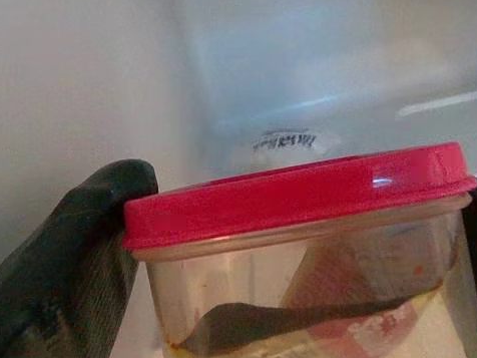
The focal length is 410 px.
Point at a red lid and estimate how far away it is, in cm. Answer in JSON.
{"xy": [301, 195], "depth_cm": 6.2}
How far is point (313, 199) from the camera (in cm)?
6.2
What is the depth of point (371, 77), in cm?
32.0
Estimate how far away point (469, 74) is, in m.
0.318
